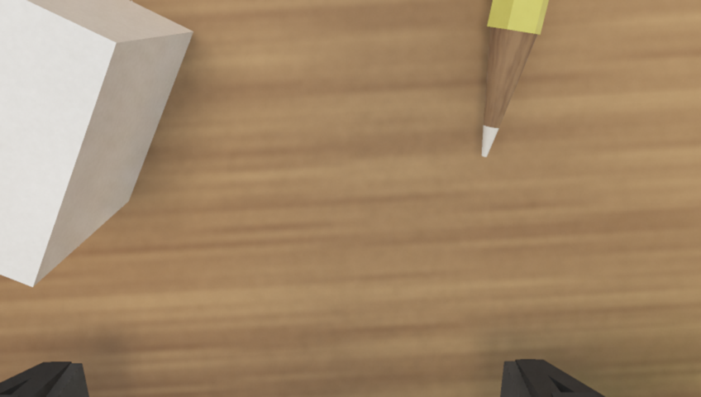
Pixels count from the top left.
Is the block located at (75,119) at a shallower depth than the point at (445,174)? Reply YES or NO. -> YES.
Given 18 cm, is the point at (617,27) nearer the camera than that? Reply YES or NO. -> YES.
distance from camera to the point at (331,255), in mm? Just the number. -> 109
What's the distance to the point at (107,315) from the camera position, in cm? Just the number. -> 11.3
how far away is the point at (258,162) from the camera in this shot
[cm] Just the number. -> 10.3
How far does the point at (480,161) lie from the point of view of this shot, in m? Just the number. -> 0.103
